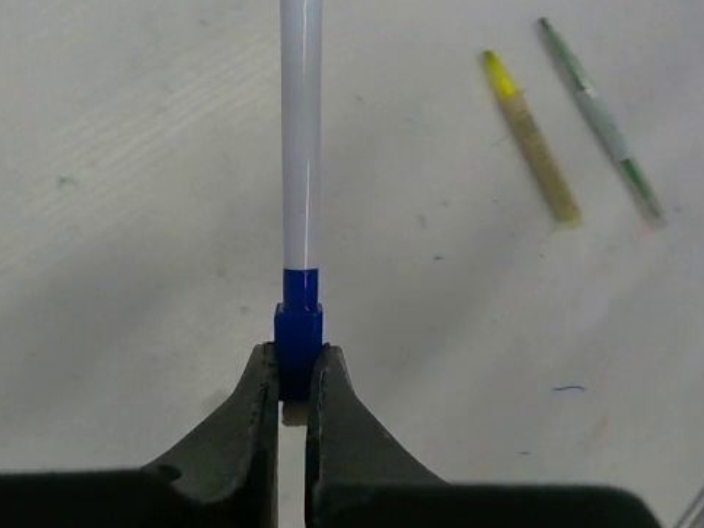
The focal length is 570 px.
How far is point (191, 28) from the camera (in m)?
0.231
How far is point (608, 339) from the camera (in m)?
0.331
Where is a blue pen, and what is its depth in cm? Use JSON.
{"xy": [296, 324], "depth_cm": 13.9}
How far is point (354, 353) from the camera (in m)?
0.266
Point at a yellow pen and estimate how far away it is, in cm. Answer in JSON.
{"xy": [510, 99], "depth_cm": 29.0}
